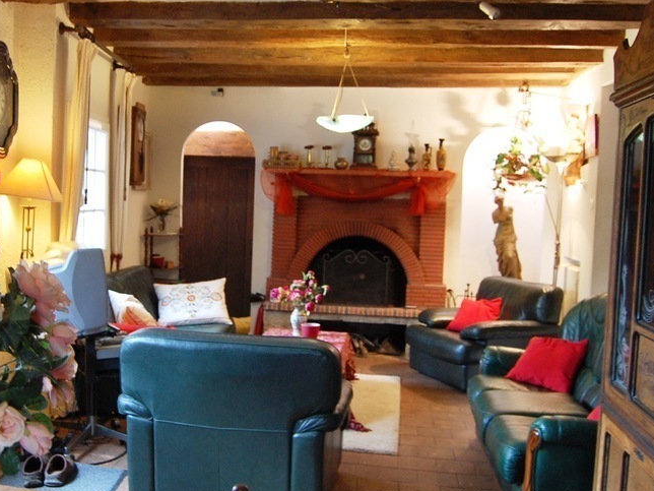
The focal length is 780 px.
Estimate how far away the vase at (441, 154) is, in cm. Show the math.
Endpoints: (441, 138), (441, 171)
Real span ≈ 32.1 cm
Span in pixels = 171 − 138 = 33 px
Distance = focal length × real span / span in pixels = 780 × 32.1 / 33 = 758.7 cm
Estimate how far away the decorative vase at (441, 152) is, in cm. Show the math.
Endpoints: (441, 138), (441, 171)
Real span ≈ 32.0 cm
Span in pixels = 171 − 138 = 33 px
Distance = focal length × real span / span in pixels = 780 × 32.0 / 33 = 756.4 cm
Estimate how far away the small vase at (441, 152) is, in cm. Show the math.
Endpoints: (441, 138), (441, 171)
Real span ≈ 32.1 cm
Span in pixels = 171 − 138 = 33 px
Distance = focal length × real span / span in pixels = 780 × 32.1 / 33 = 758.7 cm
